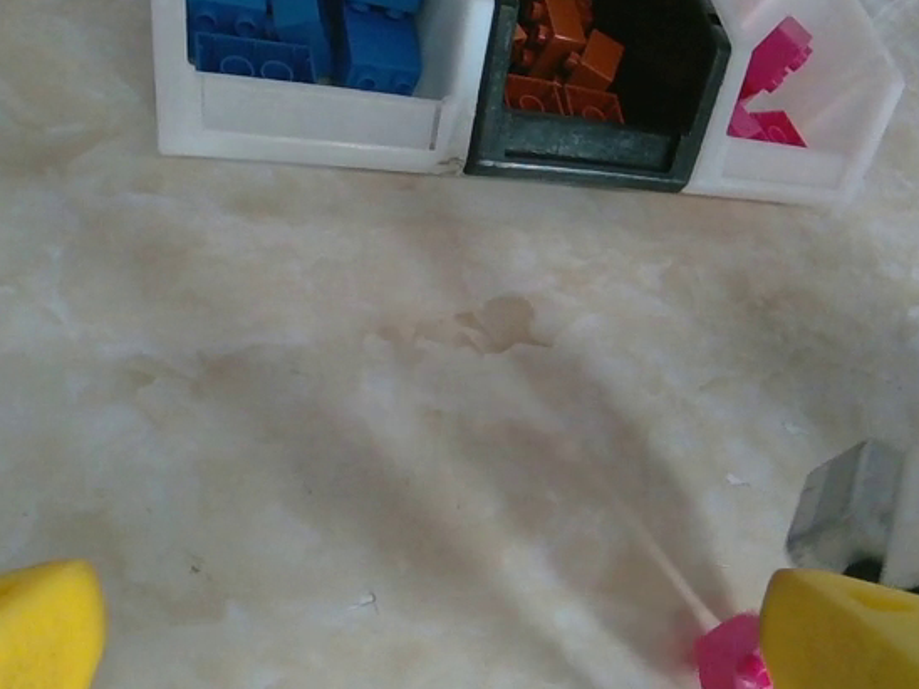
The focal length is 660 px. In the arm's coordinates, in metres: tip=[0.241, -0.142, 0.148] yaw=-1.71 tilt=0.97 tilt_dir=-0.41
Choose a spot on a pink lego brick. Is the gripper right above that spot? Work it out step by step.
Pink lego brick: pixel (733, 676)
Spot straight below the gripper: (272, 647)
Error right in the image ≈ 0.153 m
Error up in the image ≈ -0.007 m
Image right, in the arm's axes = (cos(yaw), sin(yaw)) = (cos(-1.71), sin(-1.71)) = (-0.139, -0.990)
Image up, in the arm's axes = (-sin(yaw), cos(yaw)) = (0.990, -0.139)
Move = error right · image right + error up · image up = 0.153 · (-0.139, -0.990) + (-0.007) · (0.990, -0.139) = (-0.028, -0.150) m
Target = tip + move = (0.241, -0.142) + (-0.028, -0.150) = (0.213, -0.292) m
Length of the move = √((-0.028)² + (-0.150)²) = 0.153 m
Lined up (within 0.02 m)? 0.153 ≥ 0.02, so no
